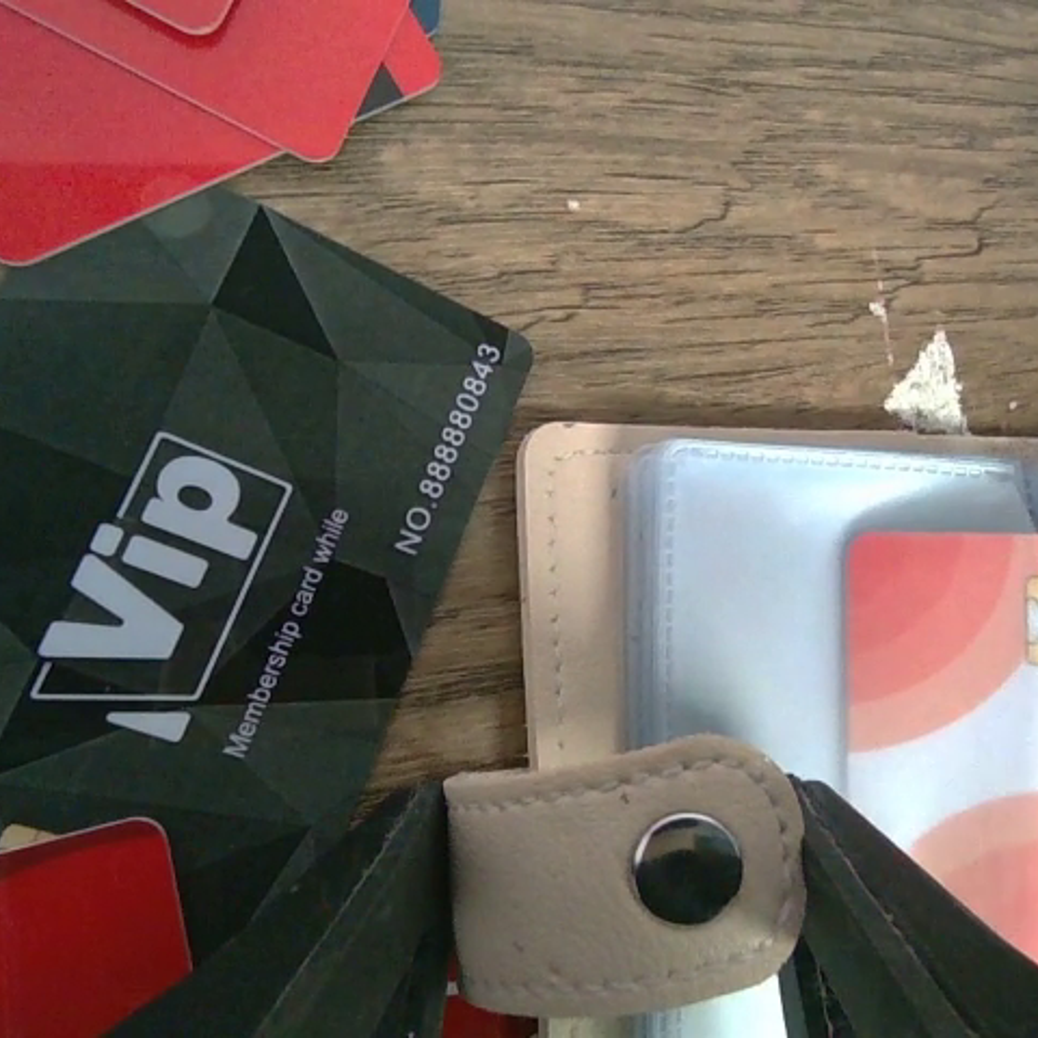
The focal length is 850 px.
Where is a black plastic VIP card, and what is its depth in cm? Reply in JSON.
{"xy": [206, 444], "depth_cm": 9.1}
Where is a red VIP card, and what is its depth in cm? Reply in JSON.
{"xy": [48, 939], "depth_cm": 8.3}
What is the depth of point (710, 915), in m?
0.080
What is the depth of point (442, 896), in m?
0.089
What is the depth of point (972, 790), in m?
0.105
